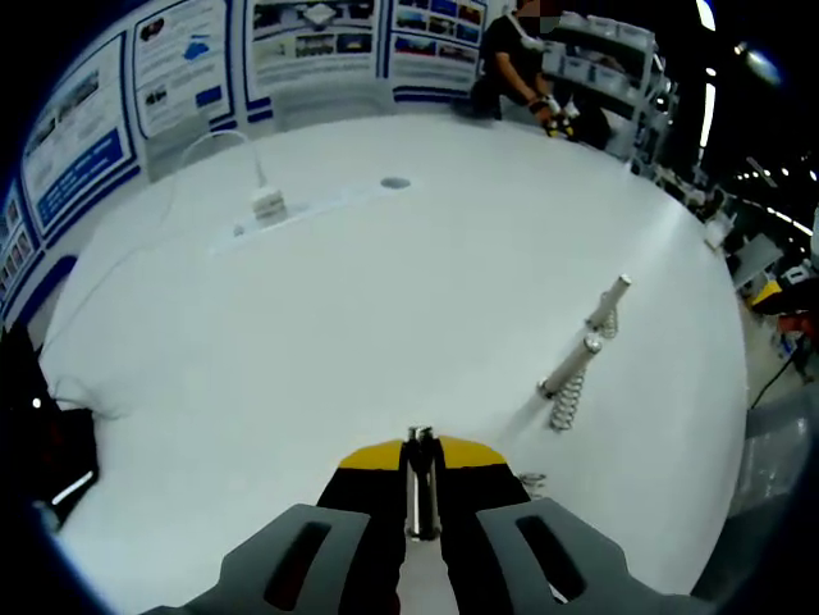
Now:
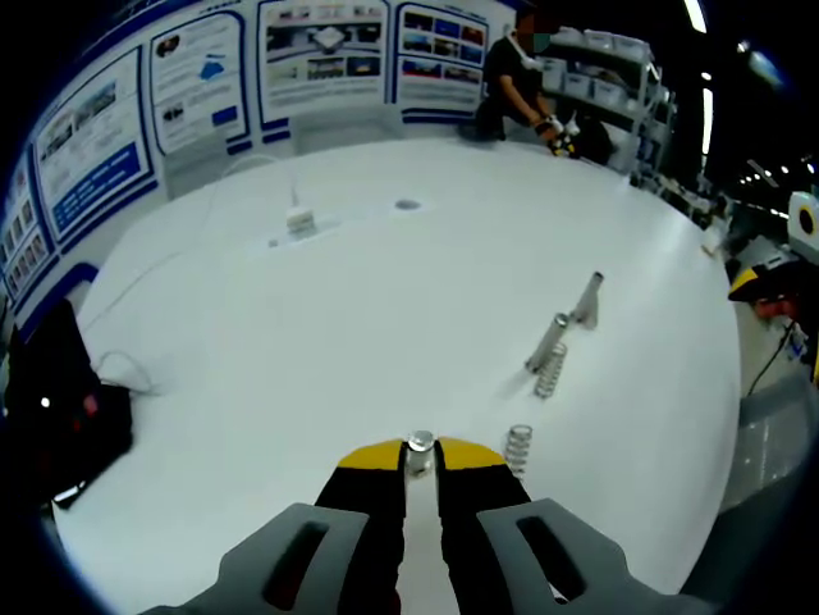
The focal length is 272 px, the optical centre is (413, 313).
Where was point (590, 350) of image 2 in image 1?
[607, 365]
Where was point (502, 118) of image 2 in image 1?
[498, 97]
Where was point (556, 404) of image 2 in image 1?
[570, 436]
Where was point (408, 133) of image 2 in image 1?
[400, 110]
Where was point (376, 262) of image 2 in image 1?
[357, 253]
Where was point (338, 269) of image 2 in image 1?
[310, 263]
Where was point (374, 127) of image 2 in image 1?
[362, 103]
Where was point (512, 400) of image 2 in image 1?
[521, 435]
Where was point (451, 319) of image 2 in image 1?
[447, 329]
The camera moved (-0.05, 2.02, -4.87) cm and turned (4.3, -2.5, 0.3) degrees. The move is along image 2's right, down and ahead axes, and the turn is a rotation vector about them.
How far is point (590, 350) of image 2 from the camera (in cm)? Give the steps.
Same point in image 1: (607, 365)
Lens distortion: too large to triangulate
Estimated depth: about 21.8 cm
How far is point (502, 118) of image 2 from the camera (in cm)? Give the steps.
Same point in image 1: (498, 97)
Lens distortion: too large to triangulate
Estimated depth: about 106.4 cm
